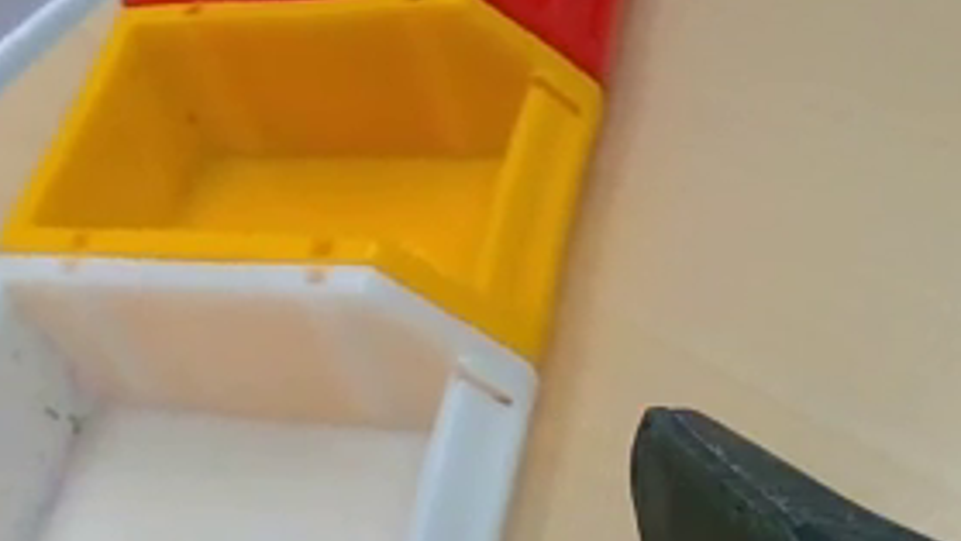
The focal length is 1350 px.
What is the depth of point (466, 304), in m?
0.408
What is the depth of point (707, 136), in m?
0.487
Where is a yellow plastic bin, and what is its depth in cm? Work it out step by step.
Pixel: (394, 129)
Opposite edges: (84, 87), (576, 190)
Size in pixels = √((576 − 84)² + (190 − 87)²) = 503 px
Physical size ≈ 18.0 cm
Distance = focal length × physical size ÷ size in pixels = 1350 × 18.0 ÷ 503 = 48.3 cm
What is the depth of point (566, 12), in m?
0.487
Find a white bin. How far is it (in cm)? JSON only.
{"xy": [242, 456], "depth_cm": 46.2}
